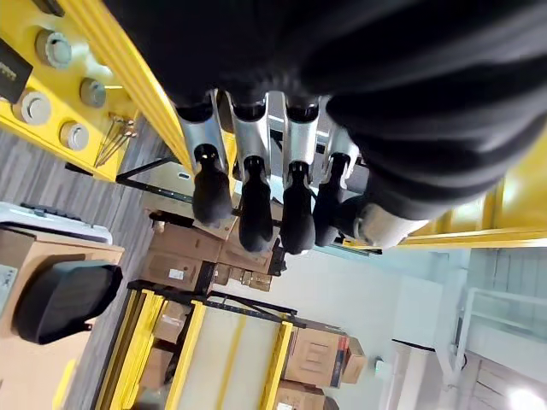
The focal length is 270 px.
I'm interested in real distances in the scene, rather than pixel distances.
(1) Straight-line distance, the spot at pixel column 27, row 14 to the spot at pixel column 38, row 248?
Solution: 0.532 m.
(2) Tell me the distance between the spot at pixel column 444, row 131 and the spot at pixel column 164, row 250.
Solution: 2.247 m.
(3) Identify the one closer to the camera: the spot at pixel column 27, row 14 or the spot at pixel column 494, row 45.
Solution: The spot at pixel column 494, row 45.
